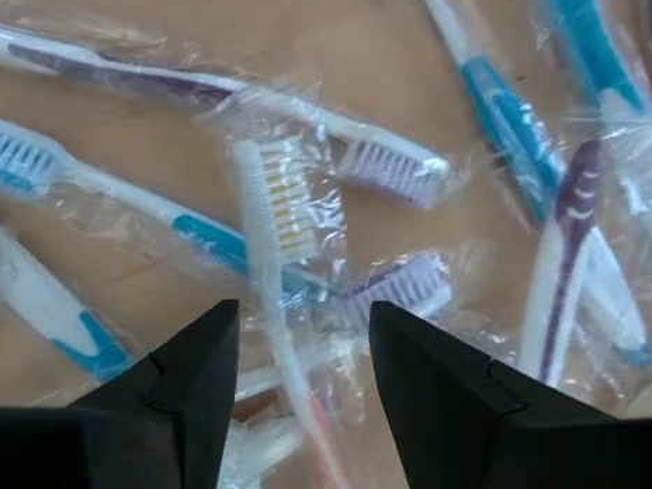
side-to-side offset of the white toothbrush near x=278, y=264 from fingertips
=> For the white toothbrush near x=278, y=264: 0.6 centimetres left.
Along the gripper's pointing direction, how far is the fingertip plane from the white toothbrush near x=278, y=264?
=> 0.8 centimetres.
